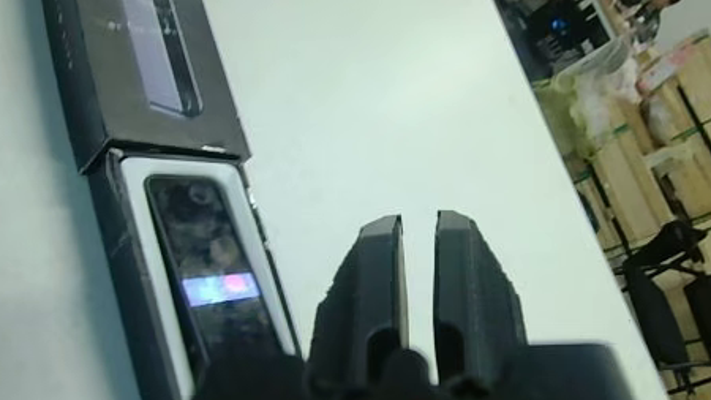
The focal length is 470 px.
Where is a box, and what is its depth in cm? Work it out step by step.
Pixel: (135, 51)
Opposite edges: (51, 46), (204, 10)
Span in pixels = √((204 − 51)² + (46 − 10)²) = 157 px
Real span ≈ 5.9 cm
Distance from the camera = focal length × real span / span in pixels = 470 × 5.9 / 157 = 17.7 cm
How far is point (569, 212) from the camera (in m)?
0.573
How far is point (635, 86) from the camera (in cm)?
268.1
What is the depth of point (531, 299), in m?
0.389
